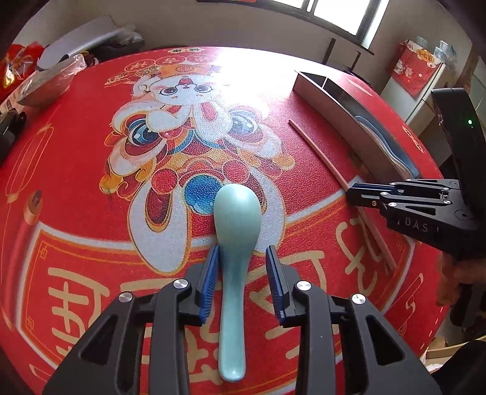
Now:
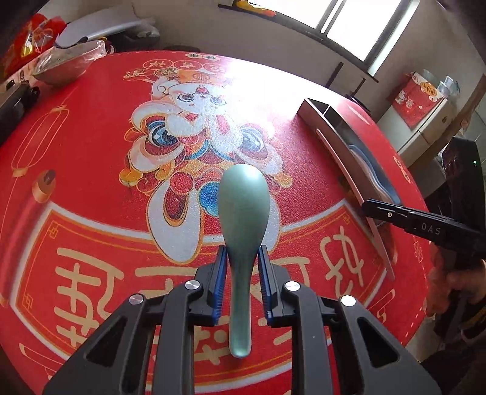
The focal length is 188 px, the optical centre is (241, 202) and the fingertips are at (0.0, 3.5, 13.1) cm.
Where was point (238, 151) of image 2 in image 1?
[228, 137]
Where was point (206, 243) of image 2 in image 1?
[195, 248]
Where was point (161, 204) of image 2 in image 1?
[143, 209]
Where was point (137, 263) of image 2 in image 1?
[121, 277]
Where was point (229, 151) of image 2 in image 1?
[218, 137]
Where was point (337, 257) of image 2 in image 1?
[356, 245]
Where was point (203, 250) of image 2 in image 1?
[193, 256]
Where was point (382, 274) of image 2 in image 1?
[408, 258]
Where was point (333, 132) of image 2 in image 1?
[336, 103]
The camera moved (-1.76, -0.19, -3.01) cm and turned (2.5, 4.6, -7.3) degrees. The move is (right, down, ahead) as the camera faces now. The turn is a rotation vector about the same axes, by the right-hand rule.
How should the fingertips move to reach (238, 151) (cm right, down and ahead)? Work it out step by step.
Same point in image 1: (228, 137)
Lens distortion: small
Without the rotation = (228, 137) rotated by (-2.5, -4.6, 7.3) degrees = (221, 144)
Disparity in x = 221 - 238 = -17 px
Pixels from centre = 221 - 241 = -20 px
Depth = (focal length * move right - pixels from centre * move ahead) / disparity = (188 * (-1.76) - (-20) * (-3.01)) / (-17) = (-330.88 - 60.2) / (-17) = -391.08 / (-17) = 23.0 cm
Right of the camera = (x - centre x) * depth / focal length = (238 - 241) * 23.0 / 188 = -0.4 cm
Down from the camera = (y - centre y) * depth / focal length = (151 - 202) * 23.0 / 188 = -6.2 cm
From the fingertips = (right, down, depth) - fingertips = (-0.4, -6.2, 23.0) - (0.0, 3.5, 13.1) = (-0.4, -9.7, 9.9) cm
Is that point where the fingertips would close? no
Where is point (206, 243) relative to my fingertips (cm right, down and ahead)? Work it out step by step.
Same point in image 1: (195, 248)
Lens distortion: small
Without the rotation = (195, 248) rotated by (-2.5, -4.6, 7.3) degrees = (172, 251)
Disparity in x = 172 - 206 = -34 px
Pixels from centre = 172 - 241 = -69 px
Depth = (focal length * move right - pixels from centre * move ahead) / disparity = (188 * (-1.76) - (-69) * (-3.01)) / (-34) = (-330.88 - 207.69) / (-34) = -538.57 / (-34) = 15.8 cm
Right of the camera = (x - centre x) * depth / focal length = (206 - 241) * 15.8 / 188 = -2.9 cm
Down from the camera = (y - centre y) * depth / focal length = (243 - 202) * 15.8 / 188 = 3.4 cm
From the fingertips = (right, down, depth) - fingertips = (-2.9, 3.4, 15.8) - (0.0, 3.5, 13.1) = (-2.9, -0.1, 2.7) cm
Is that point where the fingertips would close? no
